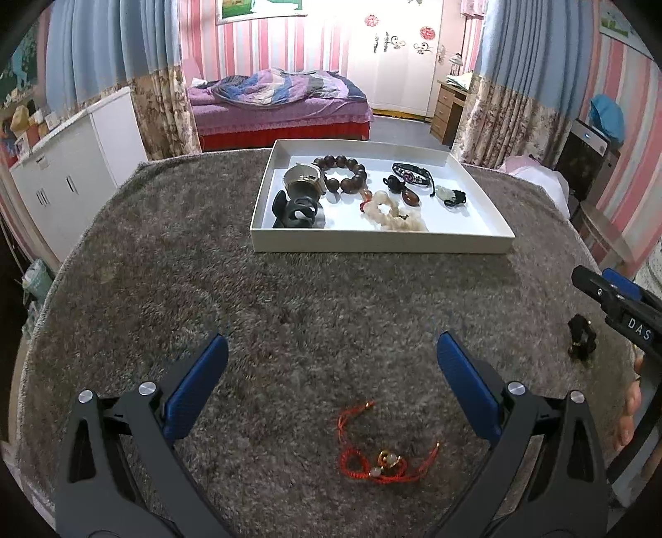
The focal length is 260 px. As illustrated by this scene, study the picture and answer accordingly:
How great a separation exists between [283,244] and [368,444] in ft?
0.67

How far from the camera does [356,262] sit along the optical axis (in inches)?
10.70

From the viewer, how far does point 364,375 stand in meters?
0.19

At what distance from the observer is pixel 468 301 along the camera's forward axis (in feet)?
0.80

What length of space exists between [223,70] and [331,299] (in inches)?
167.38

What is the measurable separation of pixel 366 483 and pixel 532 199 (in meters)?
0.58

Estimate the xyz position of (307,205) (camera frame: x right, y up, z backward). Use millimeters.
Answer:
(-25, 64, -278)

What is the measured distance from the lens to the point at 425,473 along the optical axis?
13.5 cm

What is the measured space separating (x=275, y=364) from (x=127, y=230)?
29.8 cm

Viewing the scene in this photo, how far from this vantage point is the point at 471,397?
0.240 ft

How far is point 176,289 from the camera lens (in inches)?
9.14

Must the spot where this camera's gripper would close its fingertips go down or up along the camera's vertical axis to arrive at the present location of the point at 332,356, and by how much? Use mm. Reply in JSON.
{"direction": "down", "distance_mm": 42}

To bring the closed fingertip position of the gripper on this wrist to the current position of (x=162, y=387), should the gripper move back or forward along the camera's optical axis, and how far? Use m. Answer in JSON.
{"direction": "back", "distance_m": 0.065}

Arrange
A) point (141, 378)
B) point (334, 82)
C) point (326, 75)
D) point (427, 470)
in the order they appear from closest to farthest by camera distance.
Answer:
point (427, 470) → point (141, 378) → point (334, 82) → point (326, 75)

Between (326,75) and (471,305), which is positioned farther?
(326,75)

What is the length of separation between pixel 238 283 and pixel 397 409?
0.612 feet

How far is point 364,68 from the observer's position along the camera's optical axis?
2639 millimetres

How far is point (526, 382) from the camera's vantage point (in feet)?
0.59

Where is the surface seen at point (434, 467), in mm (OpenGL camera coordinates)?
(80, -157, -137)

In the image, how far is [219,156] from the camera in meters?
0.42

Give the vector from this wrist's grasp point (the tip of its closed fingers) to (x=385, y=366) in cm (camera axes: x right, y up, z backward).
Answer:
(4.6, -5.1, -6.7)

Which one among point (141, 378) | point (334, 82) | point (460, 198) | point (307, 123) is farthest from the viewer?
point (334, 82)

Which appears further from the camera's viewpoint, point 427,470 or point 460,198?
point 460,198

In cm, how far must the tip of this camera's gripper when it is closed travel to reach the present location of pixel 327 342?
8.6

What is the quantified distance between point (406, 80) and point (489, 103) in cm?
216.8

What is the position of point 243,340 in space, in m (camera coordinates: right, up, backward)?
(-0.075, -0.066, -0.205)
